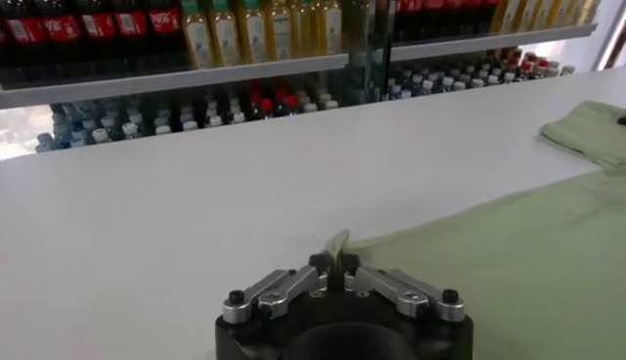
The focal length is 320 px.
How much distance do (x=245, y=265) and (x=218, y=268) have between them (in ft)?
0.081

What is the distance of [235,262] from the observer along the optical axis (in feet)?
1.008

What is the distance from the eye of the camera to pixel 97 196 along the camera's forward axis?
0.376 metres

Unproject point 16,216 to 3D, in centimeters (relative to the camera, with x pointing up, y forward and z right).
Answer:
(-3.7, 35.1, -33.1)

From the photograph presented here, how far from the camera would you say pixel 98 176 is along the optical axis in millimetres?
402

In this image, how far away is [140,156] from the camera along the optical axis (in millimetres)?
435

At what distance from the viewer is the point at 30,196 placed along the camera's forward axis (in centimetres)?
37.5

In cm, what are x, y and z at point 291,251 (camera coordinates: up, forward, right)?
(-6.7, 31.5, -2.4)

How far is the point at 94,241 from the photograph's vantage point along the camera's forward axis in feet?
1.069

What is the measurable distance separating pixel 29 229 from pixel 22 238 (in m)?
0.011

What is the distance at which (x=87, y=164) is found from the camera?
1.381 feet

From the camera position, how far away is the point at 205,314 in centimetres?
26.7

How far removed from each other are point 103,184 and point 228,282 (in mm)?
226

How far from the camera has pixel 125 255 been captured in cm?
31.2

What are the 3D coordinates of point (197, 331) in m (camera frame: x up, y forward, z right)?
(-0.119, 0.258, -0.096)
